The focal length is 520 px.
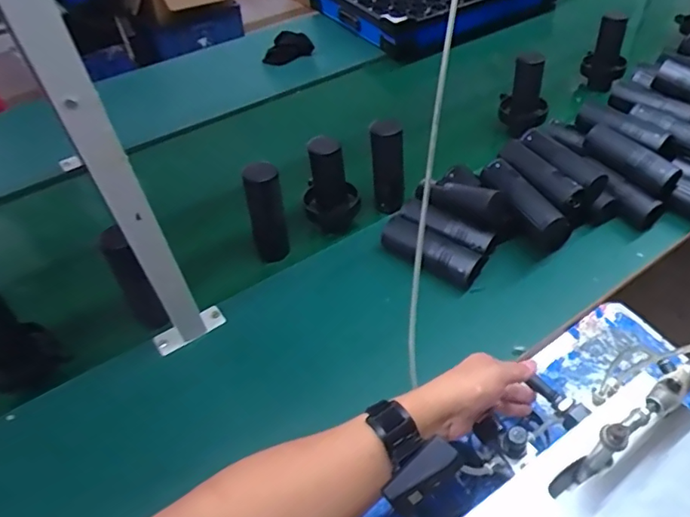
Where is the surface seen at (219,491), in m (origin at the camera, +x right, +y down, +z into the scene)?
(-0.102, 0.192, 0.436)

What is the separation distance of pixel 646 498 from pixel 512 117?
32.59 inches

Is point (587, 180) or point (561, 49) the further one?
point (561, 49)

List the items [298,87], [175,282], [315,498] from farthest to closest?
1. [298,87]
2. [175,282]
3. [315,498]

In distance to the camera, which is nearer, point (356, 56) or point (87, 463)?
point (87, 463)

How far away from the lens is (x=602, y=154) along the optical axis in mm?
909

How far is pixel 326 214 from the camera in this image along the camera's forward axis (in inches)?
35.30

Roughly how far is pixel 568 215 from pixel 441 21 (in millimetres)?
836

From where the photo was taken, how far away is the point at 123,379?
0.713 meters

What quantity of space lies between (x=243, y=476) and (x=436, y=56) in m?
1.262

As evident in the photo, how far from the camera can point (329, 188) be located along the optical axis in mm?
926

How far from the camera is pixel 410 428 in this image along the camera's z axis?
0.469 meters

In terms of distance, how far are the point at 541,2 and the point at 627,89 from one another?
61.5cm

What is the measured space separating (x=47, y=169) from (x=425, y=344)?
903mm

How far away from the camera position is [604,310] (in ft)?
2.557

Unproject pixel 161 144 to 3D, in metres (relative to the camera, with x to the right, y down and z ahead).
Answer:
(-0.382, -0.239, 1.115)

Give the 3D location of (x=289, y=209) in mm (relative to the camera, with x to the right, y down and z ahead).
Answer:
(-122, -109, 1163)

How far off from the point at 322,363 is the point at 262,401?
0.314ft

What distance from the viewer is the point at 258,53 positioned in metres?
1.553

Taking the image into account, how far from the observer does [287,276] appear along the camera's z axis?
0.840 meters

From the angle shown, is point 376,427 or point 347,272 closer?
point 376,427

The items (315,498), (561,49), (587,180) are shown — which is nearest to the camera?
(315,498)

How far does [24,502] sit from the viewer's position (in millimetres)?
619
